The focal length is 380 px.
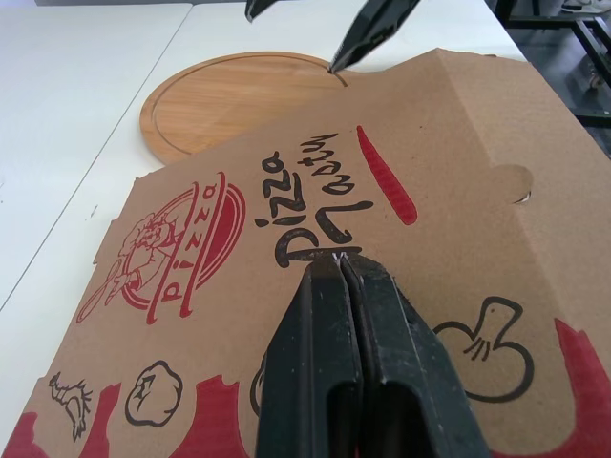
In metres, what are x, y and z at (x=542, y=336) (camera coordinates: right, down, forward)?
(0.052, 0.024, 0.081)

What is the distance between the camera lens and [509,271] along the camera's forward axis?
92mm

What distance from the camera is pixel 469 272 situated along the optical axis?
9.6 cm

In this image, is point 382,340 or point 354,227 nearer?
point 382,340

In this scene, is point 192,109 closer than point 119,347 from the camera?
No

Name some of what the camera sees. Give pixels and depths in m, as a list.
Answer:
- lid (430, 190): 0.119 m

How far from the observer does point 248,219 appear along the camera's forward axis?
15.1 centimetres

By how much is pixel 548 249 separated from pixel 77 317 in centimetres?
17.9

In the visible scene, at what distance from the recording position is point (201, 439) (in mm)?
101

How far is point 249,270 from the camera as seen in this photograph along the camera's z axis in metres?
0.13

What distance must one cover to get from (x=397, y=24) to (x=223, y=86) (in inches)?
8.60

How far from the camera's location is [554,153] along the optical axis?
115 mm

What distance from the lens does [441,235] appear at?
4.20 inches

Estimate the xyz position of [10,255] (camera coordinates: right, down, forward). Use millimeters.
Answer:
(-203, 18, 252)

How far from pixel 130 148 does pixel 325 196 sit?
0.25 metres

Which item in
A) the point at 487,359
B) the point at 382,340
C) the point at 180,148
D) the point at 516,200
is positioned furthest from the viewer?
the point at 180,148

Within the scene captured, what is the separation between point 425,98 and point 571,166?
0.06 meters

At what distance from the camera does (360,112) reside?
6.46 inches
